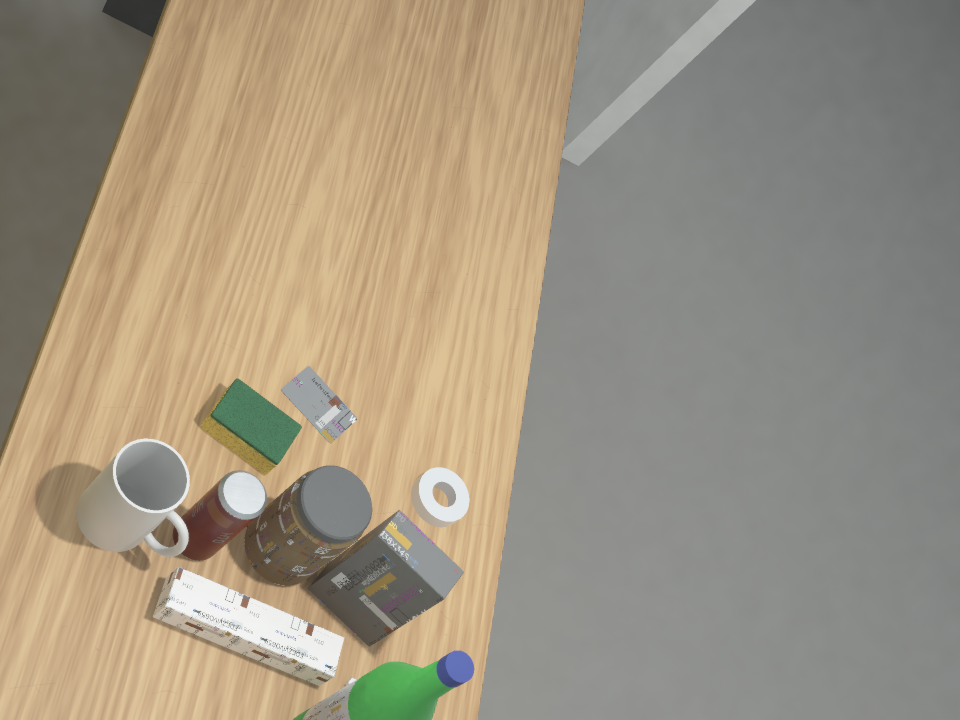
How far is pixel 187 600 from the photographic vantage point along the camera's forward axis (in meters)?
1.588

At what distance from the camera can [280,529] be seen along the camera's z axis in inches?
63.66

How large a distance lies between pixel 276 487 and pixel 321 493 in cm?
16.0

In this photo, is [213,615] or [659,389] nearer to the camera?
[213,615]

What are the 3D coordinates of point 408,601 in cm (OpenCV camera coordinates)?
(-7.5, 25.2, 162.6)

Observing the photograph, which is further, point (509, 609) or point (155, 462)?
point (509, 609)

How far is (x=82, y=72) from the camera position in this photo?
2812mm

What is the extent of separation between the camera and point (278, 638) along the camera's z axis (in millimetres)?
1623

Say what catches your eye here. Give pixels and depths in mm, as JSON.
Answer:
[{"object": "sponge", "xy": [251, 426], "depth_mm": 1719}]

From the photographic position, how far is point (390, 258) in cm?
197.8

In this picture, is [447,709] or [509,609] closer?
[447,709]

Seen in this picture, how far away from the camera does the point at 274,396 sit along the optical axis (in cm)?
179.7

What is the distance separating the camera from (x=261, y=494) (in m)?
1.575

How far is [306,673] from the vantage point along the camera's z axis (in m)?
1.644

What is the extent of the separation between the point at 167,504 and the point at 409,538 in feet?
0.822

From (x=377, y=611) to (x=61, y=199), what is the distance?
1.295 meters

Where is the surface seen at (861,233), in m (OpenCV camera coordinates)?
(0.935, -0.310, 3.818)

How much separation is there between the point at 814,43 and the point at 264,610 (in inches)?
113.89
